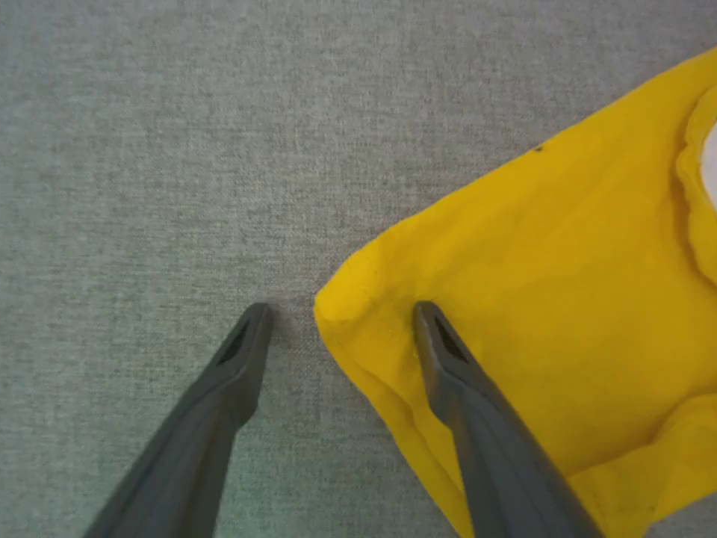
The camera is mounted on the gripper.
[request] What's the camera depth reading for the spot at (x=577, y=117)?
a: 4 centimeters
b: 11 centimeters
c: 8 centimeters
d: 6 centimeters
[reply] b
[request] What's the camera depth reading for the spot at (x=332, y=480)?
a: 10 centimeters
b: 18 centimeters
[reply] a
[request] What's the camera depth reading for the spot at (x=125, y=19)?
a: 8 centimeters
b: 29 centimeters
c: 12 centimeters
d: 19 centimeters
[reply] c
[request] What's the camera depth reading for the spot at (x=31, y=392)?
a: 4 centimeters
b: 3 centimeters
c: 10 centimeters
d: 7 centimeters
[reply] c
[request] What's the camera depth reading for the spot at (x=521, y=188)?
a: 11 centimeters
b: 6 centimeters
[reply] a
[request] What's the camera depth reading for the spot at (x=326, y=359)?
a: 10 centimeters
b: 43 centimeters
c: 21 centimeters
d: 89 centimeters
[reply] a
